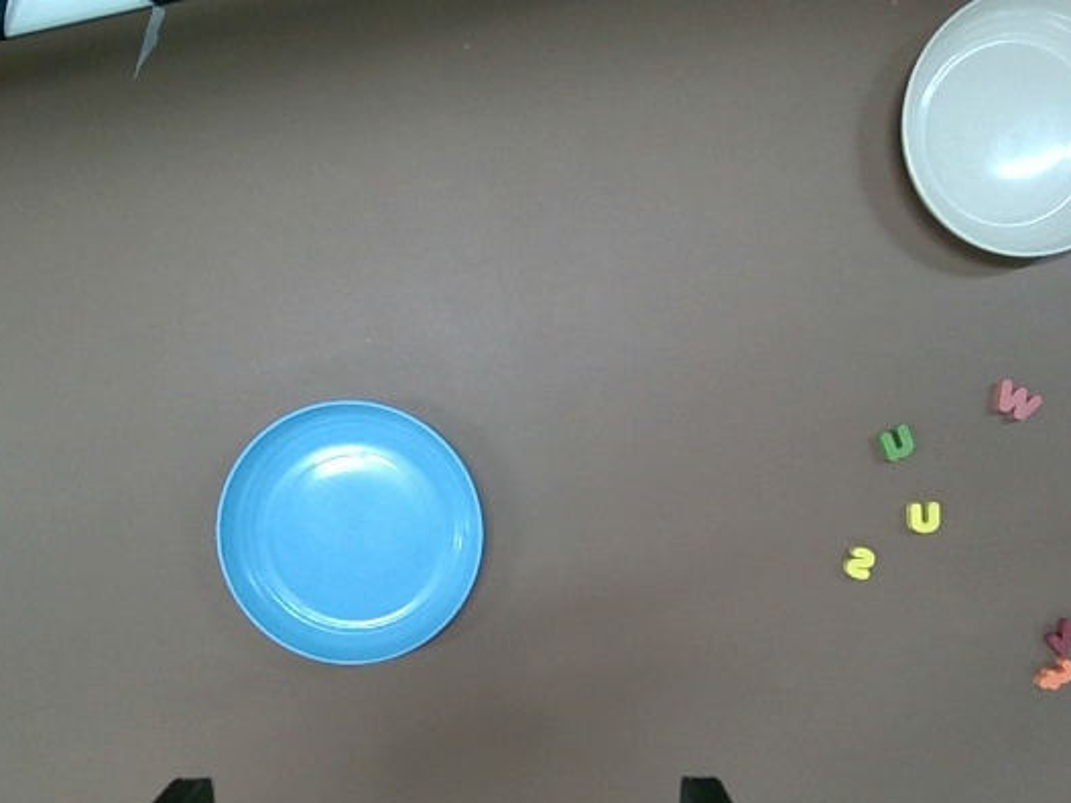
The camera depth at the blue plate at pixel column 352, row 529 is 23.8 inches.
In reality, the blue plate at pixel column 352, row 529 is 7.7 inches wide.
